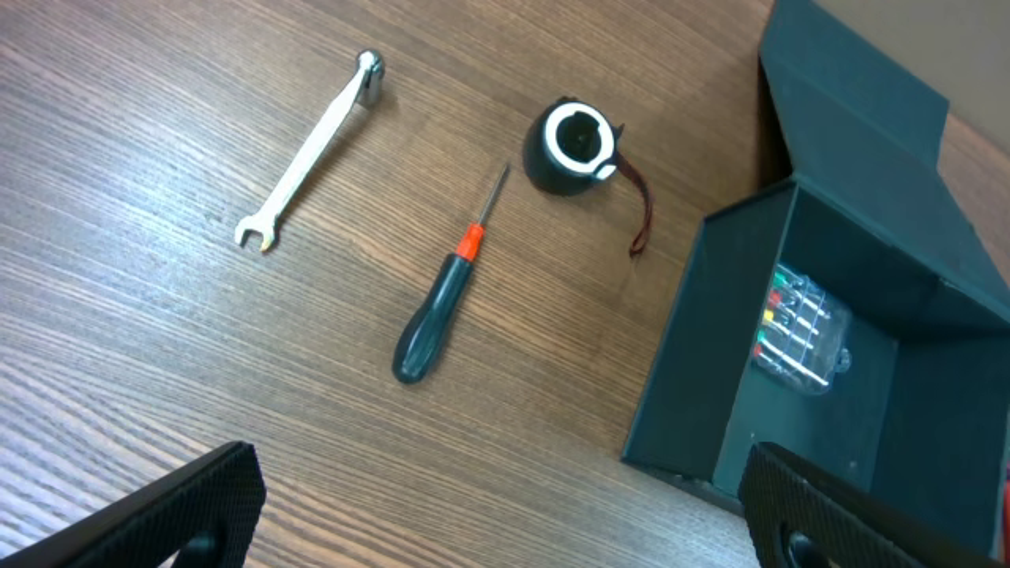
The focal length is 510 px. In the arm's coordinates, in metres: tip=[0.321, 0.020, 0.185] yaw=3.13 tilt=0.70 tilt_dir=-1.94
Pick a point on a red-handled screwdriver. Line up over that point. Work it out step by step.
Red-handled screwdriver: at (422, 340)
Where the gripper would land: (401, 411)
Offset right in the image ≈ 0.008 m
Offset up in the image ≈ 0.039 m
Image right, in the arm's axes = (cos(yaw), sin(yaw)) = (cos(3.13), sin(3.13)) = (-1.000, 0.012)
Image up, in the arm's axes = (-sin(yaw), cos(yaw)) = (-0.012, -1.000)
Move = offset right × image right + offset up × image up = 0.008 × (-1.000, 0.012) + 0.039 × (-0.012, -1.000) = (-0.008, -0.039) m
New position = tip + move = (0.321, 0.020) + (-0.008, -0.039) = (0.313, -0.019) m
Length of the move = √((-0.008)² + (-0.039)²) = 0.040 m
Lined up already (within 0.02 m)? 0.040 ≥ 0.02, so no
